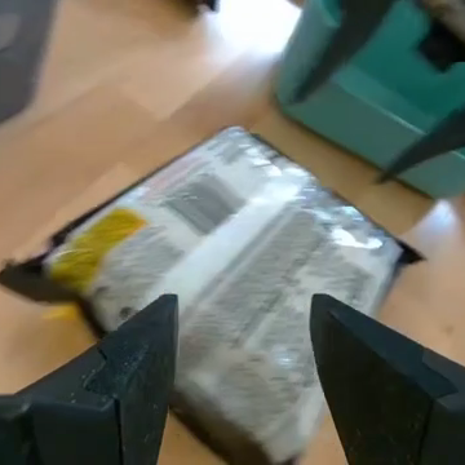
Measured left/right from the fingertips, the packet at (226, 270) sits 2 mm to the left.
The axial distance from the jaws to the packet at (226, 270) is 44 mm.
